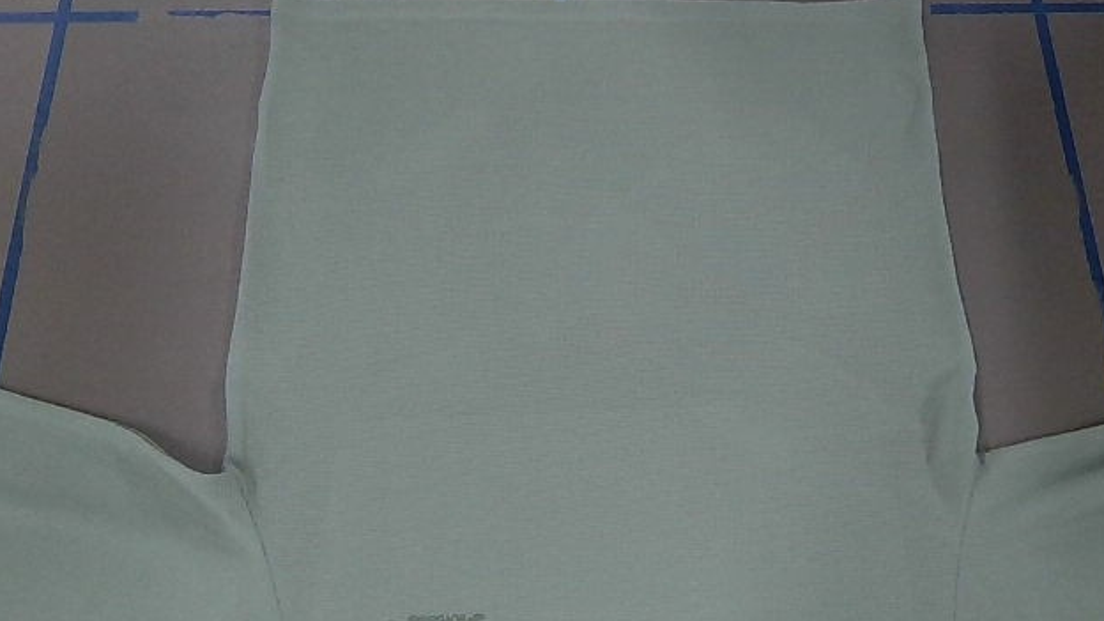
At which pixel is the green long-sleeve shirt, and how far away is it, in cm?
(598, 547), 81.4 cm
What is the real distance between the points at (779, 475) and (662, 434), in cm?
8.5
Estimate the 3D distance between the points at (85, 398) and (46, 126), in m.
0.230
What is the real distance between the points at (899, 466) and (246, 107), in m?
0.564
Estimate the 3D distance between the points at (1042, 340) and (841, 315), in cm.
14.8
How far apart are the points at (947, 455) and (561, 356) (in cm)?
27.7
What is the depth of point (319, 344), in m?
0.867
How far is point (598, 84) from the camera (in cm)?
96.6
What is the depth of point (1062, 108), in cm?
98.0
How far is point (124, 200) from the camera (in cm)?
90.8
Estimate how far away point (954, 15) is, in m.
1.017
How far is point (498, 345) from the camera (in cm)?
87.3
